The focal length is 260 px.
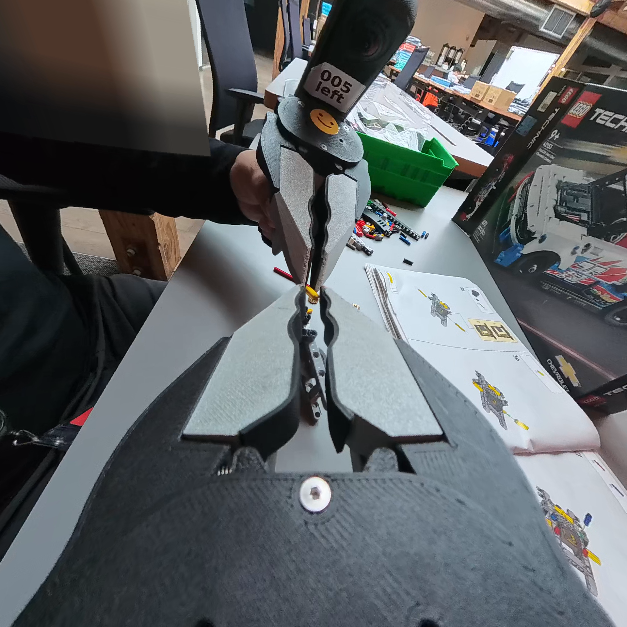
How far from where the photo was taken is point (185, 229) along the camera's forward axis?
4.755 ft

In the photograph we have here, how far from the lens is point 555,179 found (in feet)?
1.317

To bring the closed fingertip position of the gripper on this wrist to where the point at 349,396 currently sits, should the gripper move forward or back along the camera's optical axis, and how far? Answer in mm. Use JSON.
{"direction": "back", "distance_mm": 79}

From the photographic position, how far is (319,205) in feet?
0.643

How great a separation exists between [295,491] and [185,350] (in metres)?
0.219

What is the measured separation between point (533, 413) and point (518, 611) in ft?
1.030

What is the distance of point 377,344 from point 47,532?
210 millimetres

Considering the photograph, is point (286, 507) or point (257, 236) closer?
point (286, 507)

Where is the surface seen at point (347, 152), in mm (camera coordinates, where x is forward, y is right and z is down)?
(208, 27, -127)

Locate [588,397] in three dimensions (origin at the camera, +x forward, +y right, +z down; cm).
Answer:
(29.7, 31.1, 9.5)

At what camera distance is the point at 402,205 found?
59.9cm

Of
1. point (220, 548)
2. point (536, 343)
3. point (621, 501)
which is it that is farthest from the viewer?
point (536, 343)

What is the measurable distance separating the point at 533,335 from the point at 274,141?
415mm

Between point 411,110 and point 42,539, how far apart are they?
91.1 centimetres

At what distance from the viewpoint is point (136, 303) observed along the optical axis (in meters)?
0.386

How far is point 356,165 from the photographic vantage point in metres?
0.215

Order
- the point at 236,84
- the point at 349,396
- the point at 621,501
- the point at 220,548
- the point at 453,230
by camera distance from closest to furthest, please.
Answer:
the point at 220,548
the point at 349,396
the point at 621,501
the point at 453,230
the point at 236,84

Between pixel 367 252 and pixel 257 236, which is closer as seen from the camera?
pixel 257 236

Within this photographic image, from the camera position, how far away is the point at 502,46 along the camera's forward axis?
487.3 cm

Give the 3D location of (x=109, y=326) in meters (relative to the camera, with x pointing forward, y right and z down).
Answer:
(0.349, -0.270, 0.017)

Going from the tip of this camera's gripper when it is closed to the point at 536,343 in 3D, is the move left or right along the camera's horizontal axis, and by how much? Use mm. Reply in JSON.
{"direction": "right", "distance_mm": 309}

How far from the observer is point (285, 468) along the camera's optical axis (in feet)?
0.643

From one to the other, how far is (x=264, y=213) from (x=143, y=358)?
166 millimetres

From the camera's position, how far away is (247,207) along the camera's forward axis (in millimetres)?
267

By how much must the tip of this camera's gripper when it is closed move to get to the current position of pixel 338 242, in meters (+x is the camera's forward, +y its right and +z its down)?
(0.024, 0.017, -0.034)

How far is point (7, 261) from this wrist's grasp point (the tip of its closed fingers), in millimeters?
273

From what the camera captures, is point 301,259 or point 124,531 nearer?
point 124,531
